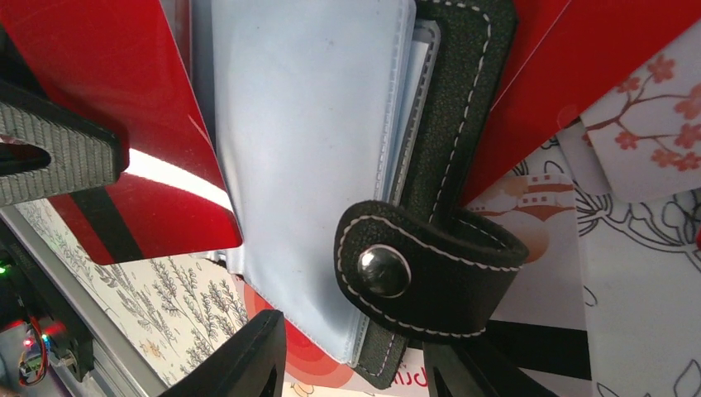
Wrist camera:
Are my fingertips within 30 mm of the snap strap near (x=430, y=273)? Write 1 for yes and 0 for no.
0
